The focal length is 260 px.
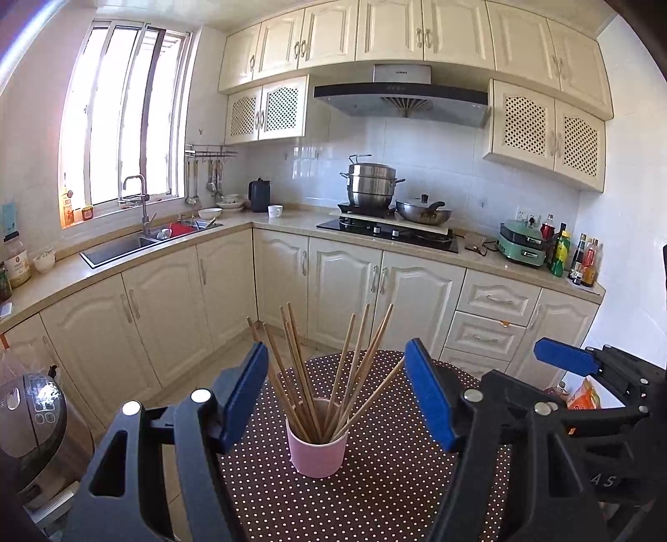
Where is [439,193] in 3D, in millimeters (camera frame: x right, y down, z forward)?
(636, -516, 1420)

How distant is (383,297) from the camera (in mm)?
1199

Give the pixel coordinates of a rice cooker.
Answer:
[33,421]

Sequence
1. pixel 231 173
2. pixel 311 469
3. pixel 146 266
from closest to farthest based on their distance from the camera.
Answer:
1. pixel 311 469
2. pixel 146 266
3. pixel 231 173

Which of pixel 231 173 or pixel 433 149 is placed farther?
pixel 231 173

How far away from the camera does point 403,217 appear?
1.226 meters

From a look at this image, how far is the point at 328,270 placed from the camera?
1282 mm

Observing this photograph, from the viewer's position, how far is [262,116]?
1.420 metres

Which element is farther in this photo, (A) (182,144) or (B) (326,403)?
(A) (182,144)

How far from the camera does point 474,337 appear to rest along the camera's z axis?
1.069 metres

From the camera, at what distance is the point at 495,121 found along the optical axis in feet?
2.975

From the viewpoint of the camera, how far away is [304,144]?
5.454 ft

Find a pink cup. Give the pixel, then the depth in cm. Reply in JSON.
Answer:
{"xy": [317, 452], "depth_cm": 25.7}

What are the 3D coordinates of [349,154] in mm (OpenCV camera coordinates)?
(94, -821, 1568)

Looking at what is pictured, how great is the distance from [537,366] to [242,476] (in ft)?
4.494

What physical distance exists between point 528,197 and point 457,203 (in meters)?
0.478

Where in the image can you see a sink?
(137, 246)

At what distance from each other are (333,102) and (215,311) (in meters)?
1.319

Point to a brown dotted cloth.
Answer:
[374,500]

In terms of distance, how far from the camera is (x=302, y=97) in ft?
4.180

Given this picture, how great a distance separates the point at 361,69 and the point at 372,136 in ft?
1.538
